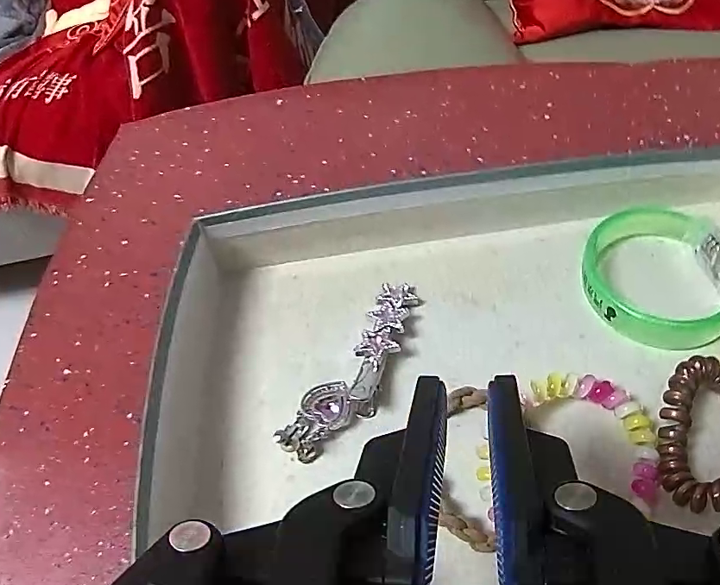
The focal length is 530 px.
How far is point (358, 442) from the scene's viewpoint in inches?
7.44

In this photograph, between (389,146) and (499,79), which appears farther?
(499,79)

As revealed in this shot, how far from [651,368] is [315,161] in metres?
0.220

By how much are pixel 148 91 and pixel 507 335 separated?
614 millimetres

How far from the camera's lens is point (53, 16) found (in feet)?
3.346

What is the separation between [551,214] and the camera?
238 millimetres

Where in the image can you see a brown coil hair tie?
(710, 438)

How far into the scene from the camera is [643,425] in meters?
0.162

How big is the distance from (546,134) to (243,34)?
0.494m

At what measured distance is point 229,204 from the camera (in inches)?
11.87

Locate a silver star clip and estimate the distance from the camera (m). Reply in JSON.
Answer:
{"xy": [369, 369], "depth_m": 0.202}

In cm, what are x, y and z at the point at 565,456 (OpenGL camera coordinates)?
(3.7, -3.1, -9.2)

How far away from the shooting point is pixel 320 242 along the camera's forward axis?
246 mm

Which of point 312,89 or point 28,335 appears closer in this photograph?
point 28,335

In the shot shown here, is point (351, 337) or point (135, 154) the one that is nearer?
point (351, 337)

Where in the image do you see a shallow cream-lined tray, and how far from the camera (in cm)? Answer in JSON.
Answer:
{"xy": [464, 218], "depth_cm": 23.9}

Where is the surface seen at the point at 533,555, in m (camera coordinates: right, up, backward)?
(0.024, -0.039, -0.069)

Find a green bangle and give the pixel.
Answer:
[646, 326]

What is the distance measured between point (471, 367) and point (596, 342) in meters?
0.051

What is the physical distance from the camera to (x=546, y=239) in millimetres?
236

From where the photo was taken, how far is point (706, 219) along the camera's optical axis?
228mm
